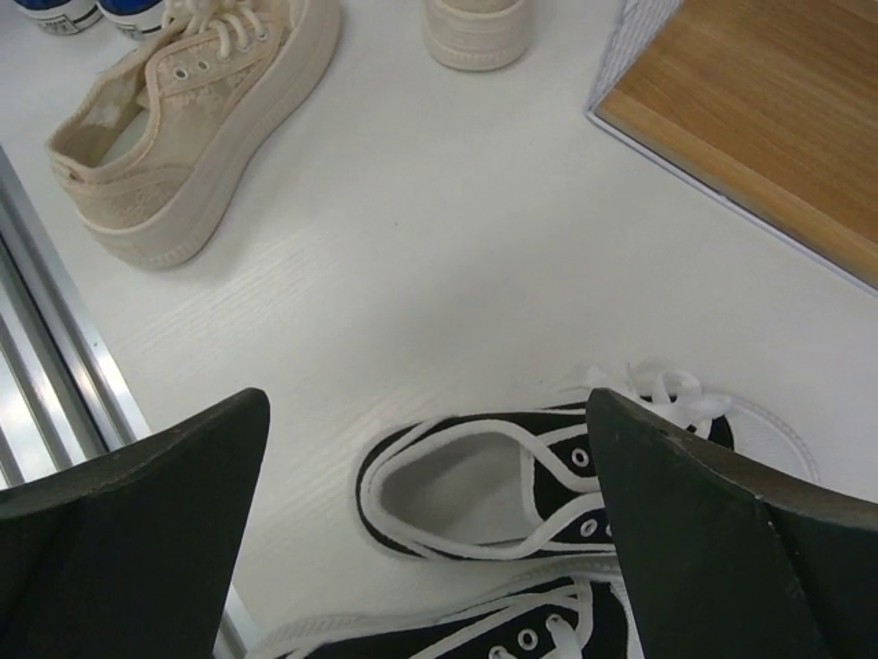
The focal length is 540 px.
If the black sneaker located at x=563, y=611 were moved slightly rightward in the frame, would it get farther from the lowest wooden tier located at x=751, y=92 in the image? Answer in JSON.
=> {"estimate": "no"}
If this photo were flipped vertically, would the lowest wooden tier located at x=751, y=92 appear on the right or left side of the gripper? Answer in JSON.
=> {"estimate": "right"}
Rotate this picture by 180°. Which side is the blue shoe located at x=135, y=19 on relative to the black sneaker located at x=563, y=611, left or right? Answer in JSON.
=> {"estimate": "right"}
